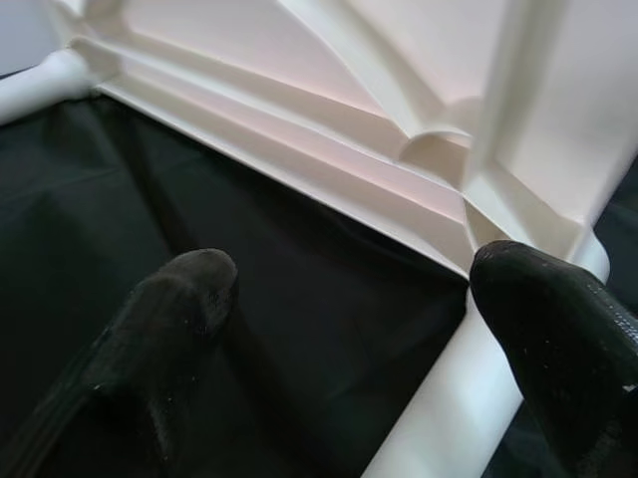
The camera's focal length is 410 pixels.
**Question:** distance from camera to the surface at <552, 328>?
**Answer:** 7 centimeters

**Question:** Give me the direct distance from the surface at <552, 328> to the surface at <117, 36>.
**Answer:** 39 centimeters

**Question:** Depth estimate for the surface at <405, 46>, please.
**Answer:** 17 centimeters

